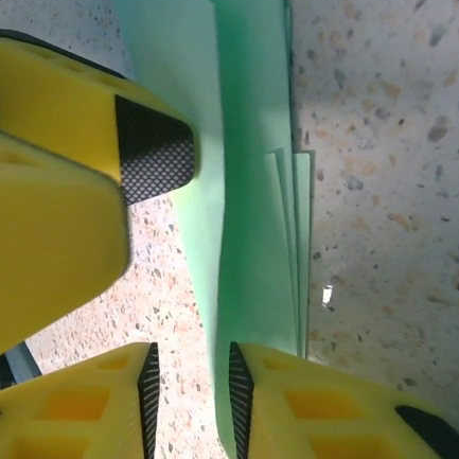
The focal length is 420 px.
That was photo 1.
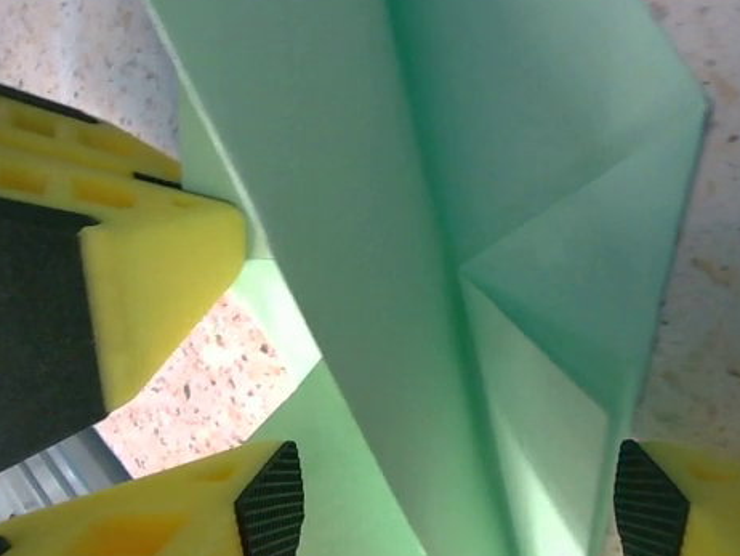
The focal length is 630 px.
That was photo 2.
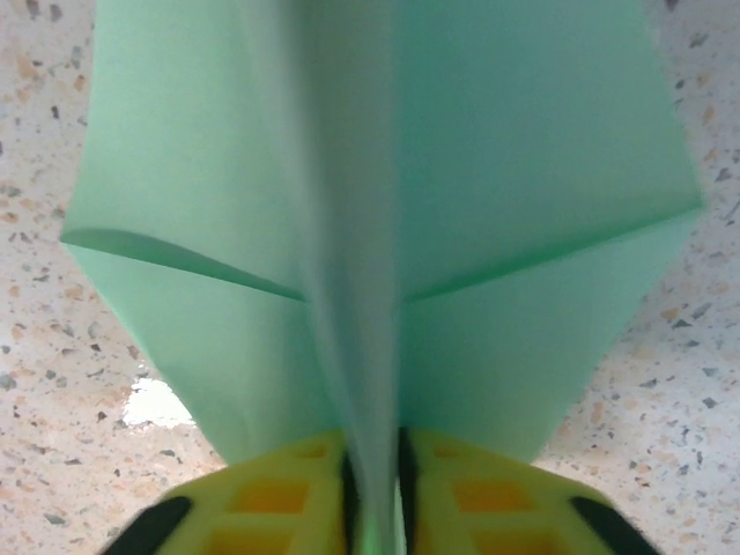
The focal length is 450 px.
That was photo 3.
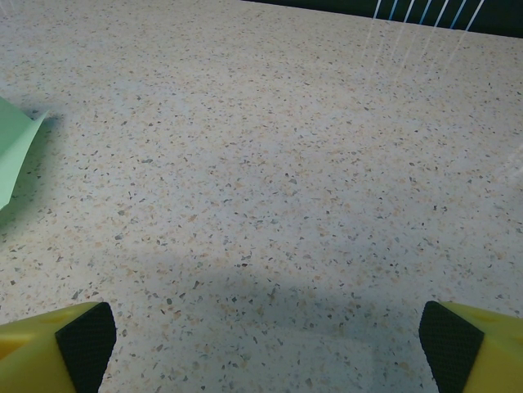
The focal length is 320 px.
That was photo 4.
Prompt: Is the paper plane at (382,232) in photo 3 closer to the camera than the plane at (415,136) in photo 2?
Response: Yes

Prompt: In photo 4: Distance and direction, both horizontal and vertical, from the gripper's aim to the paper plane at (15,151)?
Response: Left: 17 centimetres; up: 1 centimetre

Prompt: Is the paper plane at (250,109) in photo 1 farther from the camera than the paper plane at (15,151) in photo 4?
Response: No

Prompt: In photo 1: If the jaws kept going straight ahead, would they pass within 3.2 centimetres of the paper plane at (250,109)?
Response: No

